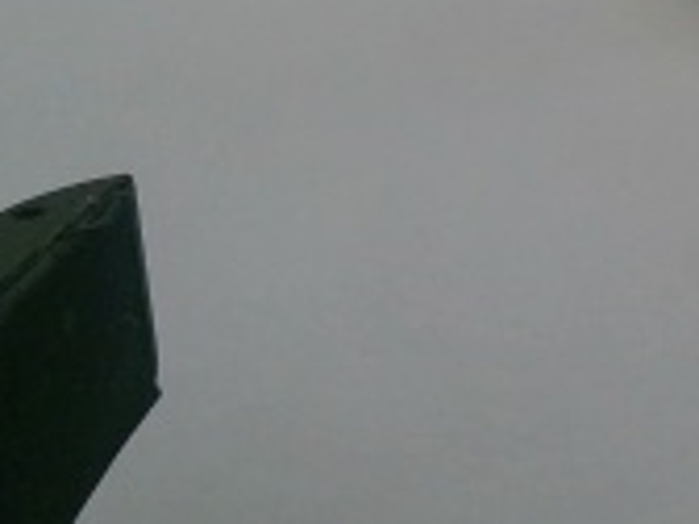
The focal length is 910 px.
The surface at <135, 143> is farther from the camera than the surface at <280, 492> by 9 cm.
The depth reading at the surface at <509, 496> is 17 cm.
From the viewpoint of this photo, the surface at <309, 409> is 18 cm away.
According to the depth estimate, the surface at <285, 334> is 20 cm from the camera.
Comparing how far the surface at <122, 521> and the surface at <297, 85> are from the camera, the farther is the surface at <297, 85>.
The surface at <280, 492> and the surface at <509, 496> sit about 4 cm from each other.
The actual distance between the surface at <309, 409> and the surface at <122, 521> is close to 4 cm.
